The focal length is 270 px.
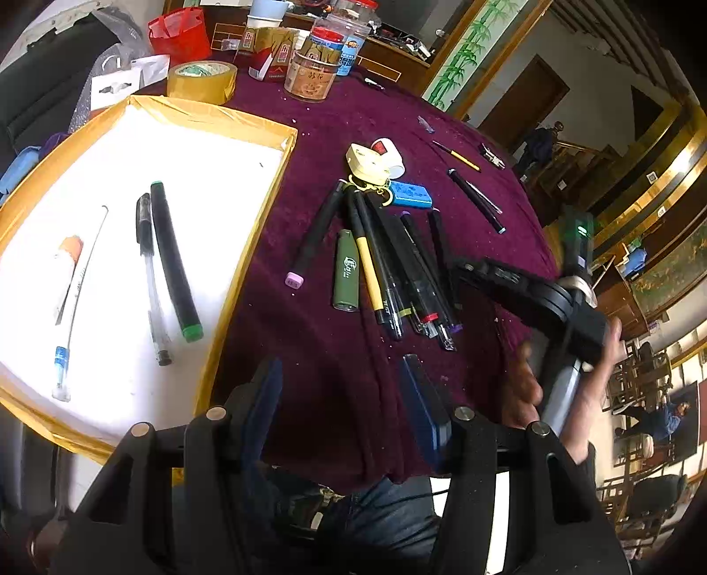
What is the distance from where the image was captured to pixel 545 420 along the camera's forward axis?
14.6 cm

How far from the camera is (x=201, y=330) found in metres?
0.145

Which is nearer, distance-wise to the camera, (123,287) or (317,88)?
(123,287)

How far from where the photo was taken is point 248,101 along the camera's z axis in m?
0.327

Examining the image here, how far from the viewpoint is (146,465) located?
49 millimetres

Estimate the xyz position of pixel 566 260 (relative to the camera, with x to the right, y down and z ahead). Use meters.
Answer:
(0.172, -0.023, 0.154)

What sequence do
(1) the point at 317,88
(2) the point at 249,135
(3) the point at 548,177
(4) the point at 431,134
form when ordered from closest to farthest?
(2) the point at 249,135, (1) the point at 317,88, (4) the point at 431,134, (3) the point at 548,177

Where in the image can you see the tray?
[247, 248]

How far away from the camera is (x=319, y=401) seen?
175mm

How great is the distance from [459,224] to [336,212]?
0.658ft

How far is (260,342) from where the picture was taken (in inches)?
7.01

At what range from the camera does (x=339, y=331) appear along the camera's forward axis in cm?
20.8

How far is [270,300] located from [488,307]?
253 mm

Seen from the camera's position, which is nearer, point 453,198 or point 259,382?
point 259,382

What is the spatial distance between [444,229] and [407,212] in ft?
0.188

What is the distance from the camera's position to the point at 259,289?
0.644 ft

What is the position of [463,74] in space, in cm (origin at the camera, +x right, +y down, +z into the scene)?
(65.6, -115.0, 99.1)

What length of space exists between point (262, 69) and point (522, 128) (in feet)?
17.232
